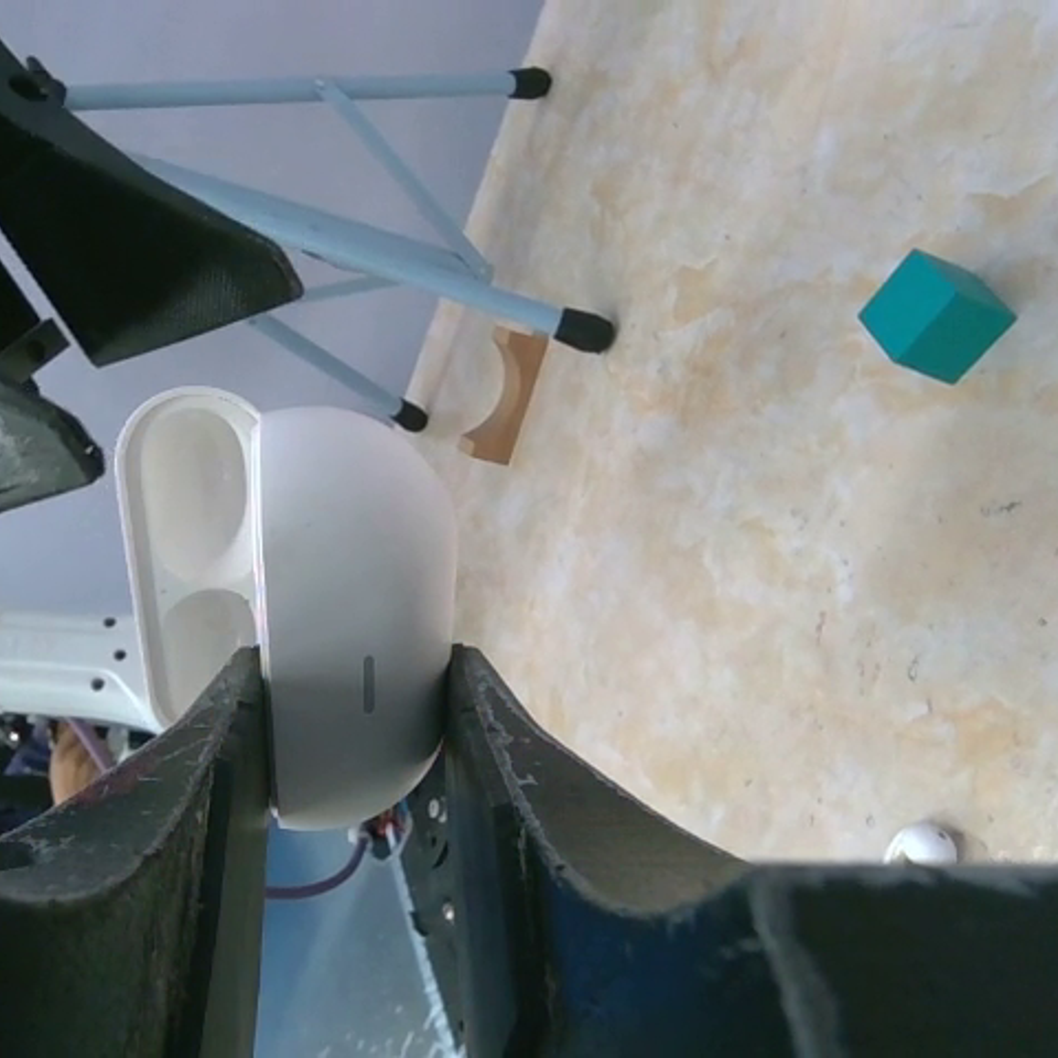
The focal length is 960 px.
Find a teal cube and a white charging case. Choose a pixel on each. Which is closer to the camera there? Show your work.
Teal cube: pixel (931, 318), depth ≈ 26.4 cm
White charging case: pixel (289, 512), depth ≈ 11.4 cm
Compare the depths: 11.4 < 26.4
Closer to the camera: white charging case
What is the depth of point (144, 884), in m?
0.07
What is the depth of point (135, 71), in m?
0.66
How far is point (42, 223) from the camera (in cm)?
21.9
